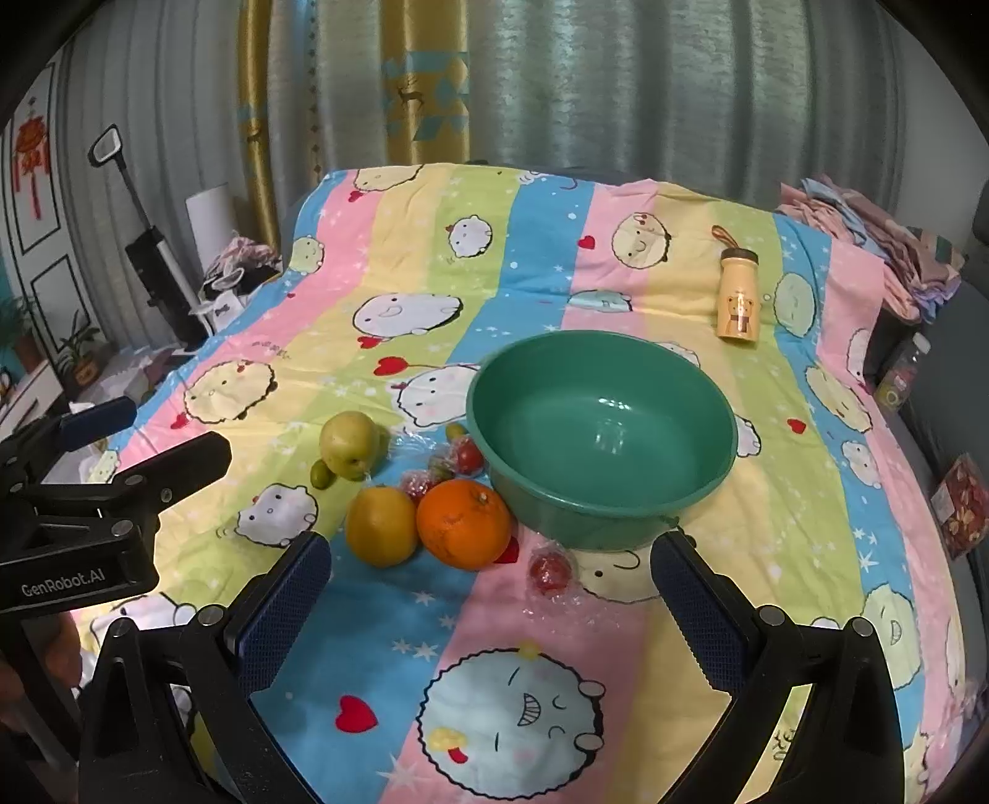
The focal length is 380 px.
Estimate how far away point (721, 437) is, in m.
0.254
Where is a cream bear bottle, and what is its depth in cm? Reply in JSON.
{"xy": [740, 263], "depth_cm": 43.6}
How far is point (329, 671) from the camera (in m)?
0.191
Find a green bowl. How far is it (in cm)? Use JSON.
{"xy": [599, 433], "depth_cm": 35.2}
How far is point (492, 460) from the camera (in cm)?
23.3
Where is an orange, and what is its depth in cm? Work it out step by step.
Position in the image: (462, 520)
Opposite edges: (430, 490), (498, 557)
Size in the image = √((498 - 430)² + (557 - 490)²) = 95 px
Real size ≈ 6.2 cm
Distance = focal length · real size / size in the image = 380 · 6.2 / 95 = 24.8 cm
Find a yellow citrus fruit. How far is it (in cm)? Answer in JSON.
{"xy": [379, 529], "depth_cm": 23.7}
